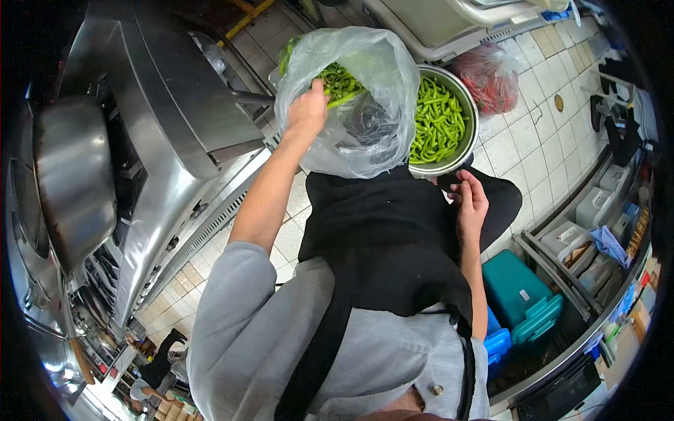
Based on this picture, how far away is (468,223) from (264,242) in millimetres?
384

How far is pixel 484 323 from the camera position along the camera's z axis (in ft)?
1.055

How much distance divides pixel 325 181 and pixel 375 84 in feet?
0.769

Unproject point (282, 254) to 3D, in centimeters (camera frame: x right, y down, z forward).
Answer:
(-33.4, 26.2, 122.4)

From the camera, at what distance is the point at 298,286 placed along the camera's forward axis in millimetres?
251

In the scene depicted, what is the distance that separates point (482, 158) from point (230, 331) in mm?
1180

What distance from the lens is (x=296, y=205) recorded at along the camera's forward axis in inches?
43.73

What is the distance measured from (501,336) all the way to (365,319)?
2.922 ft

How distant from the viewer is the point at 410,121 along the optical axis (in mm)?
363

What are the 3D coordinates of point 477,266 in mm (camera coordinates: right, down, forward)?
(280, 116, 361)

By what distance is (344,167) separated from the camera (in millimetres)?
383

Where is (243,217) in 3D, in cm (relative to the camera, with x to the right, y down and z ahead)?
(-15.5, 1.4, 32.9)

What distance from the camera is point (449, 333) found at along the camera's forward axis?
21.3 centimetres

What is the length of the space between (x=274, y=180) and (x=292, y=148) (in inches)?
2.74

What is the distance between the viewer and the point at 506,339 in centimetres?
58.9

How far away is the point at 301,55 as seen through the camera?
34.7cm

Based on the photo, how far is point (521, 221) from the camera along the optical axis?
3.316 feet

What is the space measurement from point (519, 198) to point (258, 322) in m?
0.662
